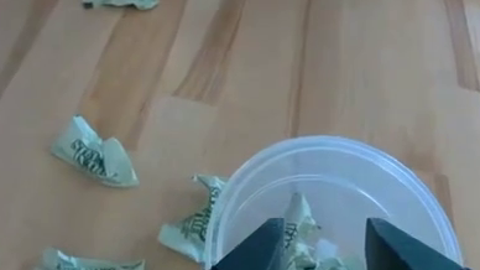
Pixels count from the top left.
**Question:** How far do the arm's fingertips sit from the translucent cup? Answer in mm.
**Answer:** 94

**Question:** Quick one: fingertip distance to the green-and-white packet seen at (95, 155)? Answer in mm.
**Answer:** 179

